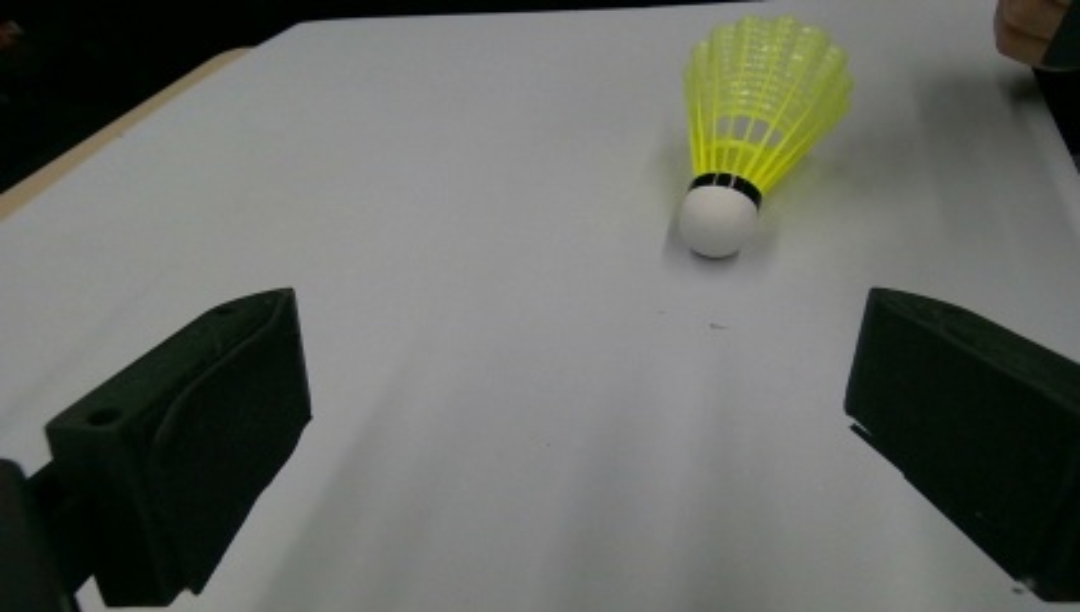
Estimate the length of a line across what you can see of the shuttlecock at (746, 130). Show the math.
Physical size ≈ 5.3 cm
Opposite edges: (685, 83), (792, 166)
Size in the image = √((792 − 685)² + (166 − 83)²) = 135 px
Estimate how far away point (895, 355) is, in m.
0.079
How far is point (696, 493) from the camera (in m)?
0.149
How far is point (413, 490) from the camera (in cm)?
16.0
